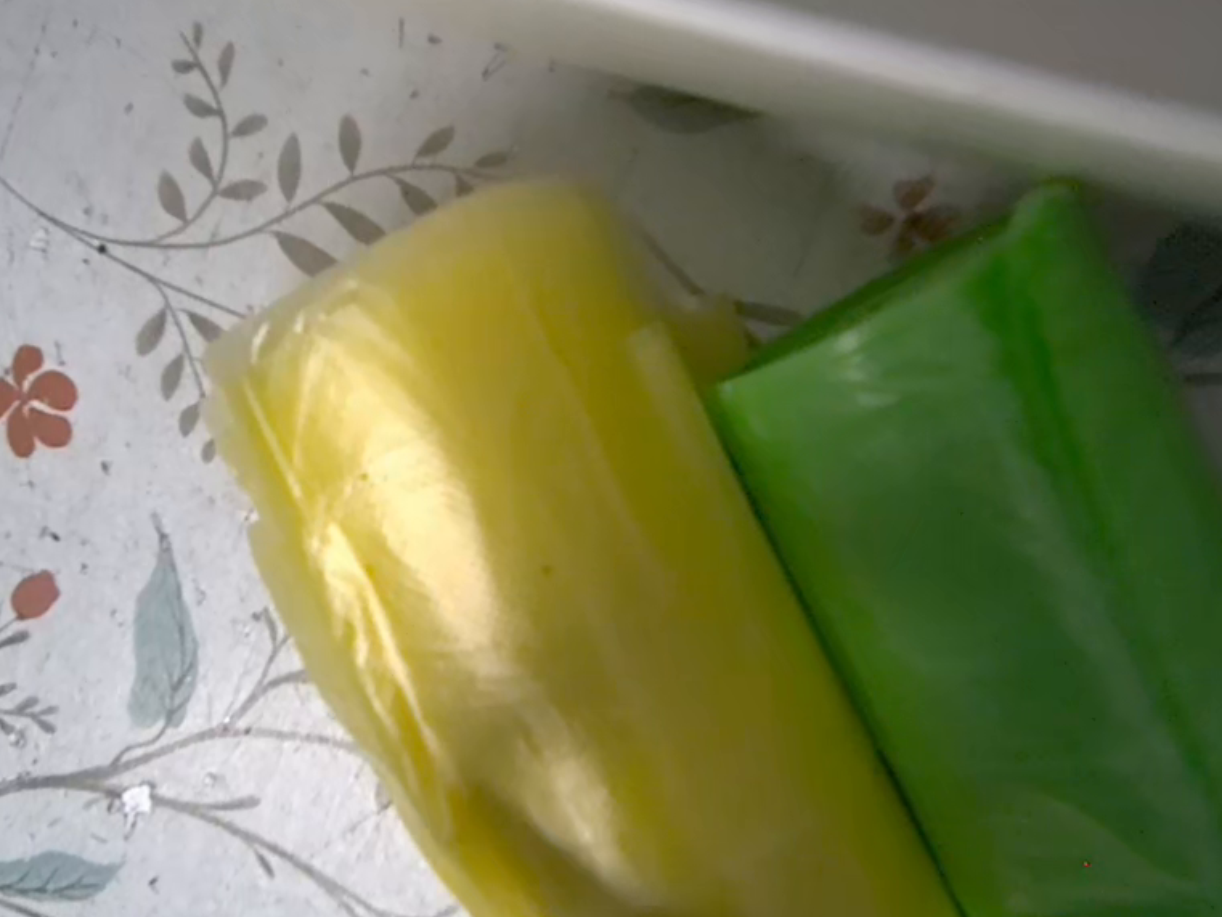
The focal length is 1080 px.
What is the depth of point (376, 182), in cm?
15.4
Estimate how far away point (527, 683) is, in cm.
10.8
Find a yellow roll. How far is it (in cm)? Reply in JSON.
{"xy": [527, 586], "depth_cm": 10.7}
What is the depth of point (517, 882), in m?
0.110
